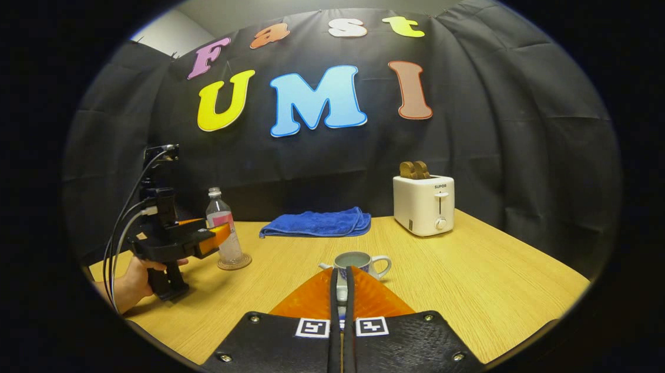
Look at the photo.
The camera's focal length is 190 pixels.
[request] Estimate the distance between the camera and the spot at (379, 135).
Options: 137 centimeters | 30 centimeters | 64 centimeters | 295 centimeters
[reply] 64 centimeters
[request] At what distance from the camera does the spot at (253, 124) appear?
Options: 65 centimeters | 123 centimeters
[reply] 65 centimeters
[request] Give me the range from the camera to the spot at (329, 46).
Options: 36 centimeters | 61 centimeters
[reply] 61 centimeters
